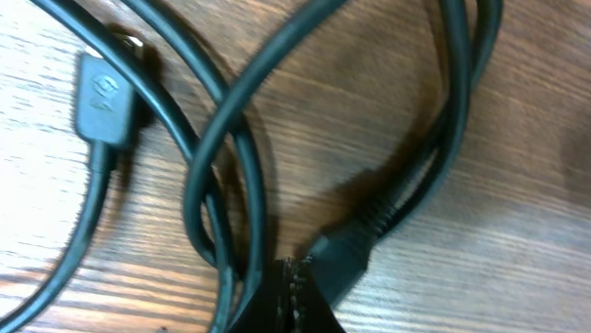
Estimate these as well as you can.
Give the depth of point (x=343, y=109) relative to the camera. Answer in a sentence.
In camera coordinates, point (x=343, y=109) has a depth of 9.7 centimeters.
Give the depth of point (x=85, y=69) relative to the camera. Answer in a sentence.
In camera coordinates, point (x=85, y=69) has a depth of 7.5 centimeters.
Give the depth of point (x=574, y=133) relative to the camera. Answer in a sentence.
In camera coordinates, point (x=574, y=133) has a depth of 11.6 centimeters.
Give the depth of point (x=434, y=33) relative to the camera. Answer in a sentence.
In camera coordinates, point (x=434, y=33) has a depth of 9.3 centimeters.
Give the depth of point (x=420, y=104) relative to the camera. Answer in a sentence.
In camera coordinates, point (x=420, y=104) has a depth of 10.1 centimeters.
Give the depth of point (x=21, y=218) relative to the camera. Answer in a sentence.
In camera coordinates, point (x=21, y=218) has a depth of 9.2 centimeters.
